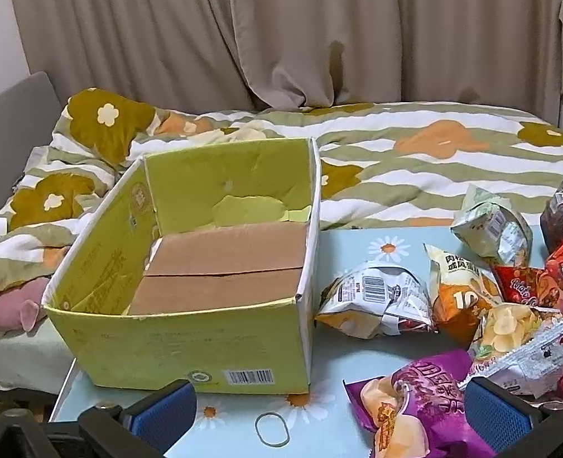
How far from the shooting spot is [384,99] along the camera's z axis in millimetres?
1506

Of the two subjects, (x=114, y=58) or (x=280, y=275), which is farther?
(x=114, y=58)

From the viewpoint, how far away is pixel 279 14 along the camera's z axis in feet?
4.361

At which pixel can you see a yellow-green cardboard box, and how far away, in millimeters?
[182, 347], 321 millimeters

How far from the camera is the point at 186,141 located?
1.241 metres

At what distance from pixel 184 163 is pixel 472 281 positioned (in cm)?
39.8

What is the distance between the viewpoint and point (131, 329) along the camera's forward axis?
31.3cm

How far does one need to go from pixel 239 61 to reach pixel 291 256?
107.1cm

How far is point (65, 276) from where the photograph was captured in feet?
1.208

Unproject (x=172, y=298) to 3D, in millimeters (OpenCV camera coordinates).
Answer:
(-133, 81, 485)

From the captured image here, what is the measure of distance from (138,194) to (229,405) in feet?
1.007

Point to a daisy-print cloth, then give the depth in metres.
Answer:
[327, 358], 0.393 metres

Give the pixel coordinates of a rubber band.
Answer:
(272, 428)

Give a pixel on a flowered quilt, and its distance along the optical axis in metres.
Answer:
(422, 161), 1.027 metres

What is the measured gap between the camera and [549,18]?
114.9 centimetres

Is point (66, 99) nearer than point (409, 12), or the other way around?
point (409, 12)

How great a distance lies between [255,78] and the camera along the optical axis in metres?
1.411

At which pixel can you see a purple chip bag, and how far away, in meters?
(422, 419), 0.241 meters

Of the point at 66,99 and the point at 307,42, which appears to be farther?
the point at 66,99

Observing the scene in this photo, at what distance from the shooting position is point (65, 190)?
109.8 centimetres

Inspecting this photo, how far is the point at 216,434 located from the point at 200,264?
9.39 inches

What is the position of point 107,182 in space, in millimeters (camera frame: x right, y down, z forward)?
(-545, -157, 1214)
